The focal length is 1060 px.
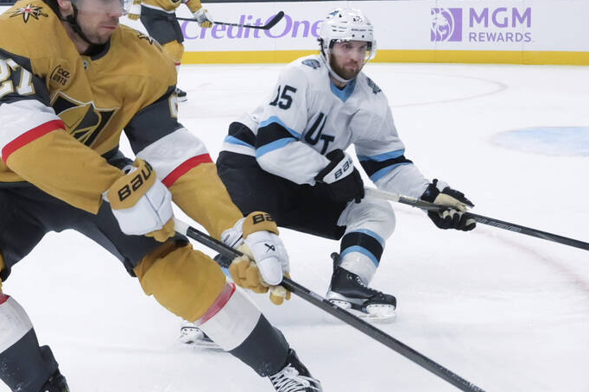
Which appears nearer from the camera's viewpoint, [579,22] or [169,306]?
[169,306]

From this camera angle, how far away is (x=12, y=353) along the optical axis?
1928 millimetres

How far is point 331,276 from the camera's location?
3326 millimetres

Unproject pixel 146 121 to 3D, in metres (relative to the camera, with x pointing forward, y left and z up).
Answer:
(2.14, 0.29, 0.15)

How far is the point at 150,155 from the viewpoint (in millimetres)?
2133

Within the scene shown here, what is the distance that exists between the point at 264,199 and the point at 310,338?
0.48 metres

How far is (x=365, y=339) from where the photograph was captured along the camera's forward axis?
2.69 m

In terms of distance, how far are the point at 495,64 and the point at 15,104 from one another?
933 centimetres

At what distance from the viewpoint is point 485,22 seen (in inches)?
429

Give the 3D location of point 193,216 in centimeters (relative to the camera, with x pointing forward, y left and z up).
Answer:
(216, 20, -4)

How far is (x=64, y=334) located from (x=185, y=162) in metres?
0.91

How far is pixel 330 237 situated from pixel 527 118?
403 centimetres

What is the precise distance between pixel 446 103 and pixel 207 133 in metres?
2.15

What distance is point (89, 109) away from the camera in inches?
81.5

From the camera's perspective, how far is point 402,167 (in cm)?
303

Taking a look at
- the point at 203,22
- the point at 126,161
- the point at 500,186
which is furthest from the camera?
the point at 203,22

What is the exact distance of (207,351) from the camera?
2644 mm

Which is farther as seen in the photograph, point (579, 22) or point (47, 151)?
point (579, 22)

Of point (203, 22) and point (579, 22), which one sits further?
point (579, 22)

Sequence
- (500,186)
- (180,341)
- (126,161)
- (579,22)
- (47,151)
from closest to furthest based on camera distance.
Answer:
(47,151) → (126,161) → (180,341) → (500,186) → (579,22)

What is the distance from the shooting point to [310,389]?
208 centimetres

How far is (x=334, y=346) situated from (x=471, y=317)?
441 millimetres

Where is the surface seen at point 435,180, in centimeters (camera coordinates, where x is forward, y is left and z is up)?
(294, -40, 4)
